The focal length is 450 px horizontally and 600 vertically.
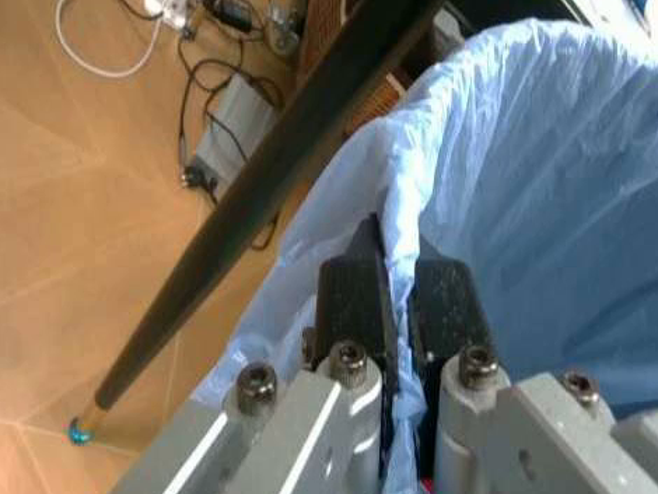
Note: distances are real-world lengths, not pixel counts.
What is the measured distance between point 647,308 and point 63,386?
0.780 m

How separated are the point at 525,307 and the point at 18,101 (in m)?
0.937

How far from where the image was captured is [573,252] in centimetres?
21.1

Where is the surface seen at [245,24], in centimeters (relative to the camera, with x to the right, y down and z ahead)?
(-23.2, -47.2, 128.4)

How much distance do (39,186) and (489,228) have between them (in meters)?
0.844

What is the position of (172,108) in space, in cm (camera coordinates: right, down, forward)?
(-35.3, -23.8, 104.6)

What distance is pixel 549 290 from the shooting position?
0.729 ft

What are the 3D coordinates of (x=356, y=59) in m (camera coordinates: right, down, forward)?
(0.022, -0.109, 0.348)

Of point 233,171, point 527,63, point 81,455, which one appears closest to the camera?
point 527,63

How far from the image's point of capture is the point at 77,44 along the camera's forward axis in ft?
3.157

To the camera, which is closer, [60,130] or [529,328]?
[529,328]

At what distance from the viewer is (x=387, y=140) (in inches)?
4.81

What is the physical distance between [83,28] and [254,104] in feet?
1.253

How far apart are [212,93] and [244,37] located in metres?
0.224

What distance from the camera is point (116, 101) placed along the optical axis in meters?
0.968

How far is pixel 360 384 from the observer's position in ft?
0.275

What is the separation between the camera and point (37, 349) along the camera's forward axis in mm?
722

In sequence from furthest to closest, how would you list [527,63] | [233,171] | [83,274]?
[233,171]
[83,274]
[527,63]

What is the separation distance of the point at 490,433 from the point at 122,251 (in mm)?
882

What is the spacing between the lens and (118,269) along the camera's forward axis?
0.841 m

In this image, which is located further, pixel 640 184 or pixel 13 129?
pixel 13 129

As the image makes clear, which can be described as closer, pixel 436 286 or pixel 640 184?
pixel 436 286

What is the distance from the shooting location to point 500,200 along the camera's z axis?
0.644 ft
